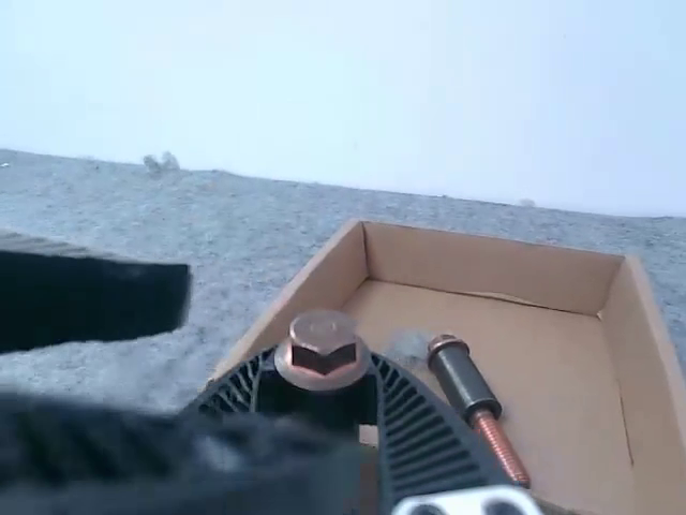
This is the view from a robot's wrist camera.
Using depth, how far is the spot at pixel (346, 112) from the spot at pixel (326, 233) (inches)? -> 4.5 inches
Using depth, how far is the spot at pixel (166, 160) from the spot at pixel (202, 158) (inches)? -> 1.6 inches
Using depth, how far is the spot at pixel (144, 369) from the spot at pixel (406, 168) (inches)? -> 10.3 inches
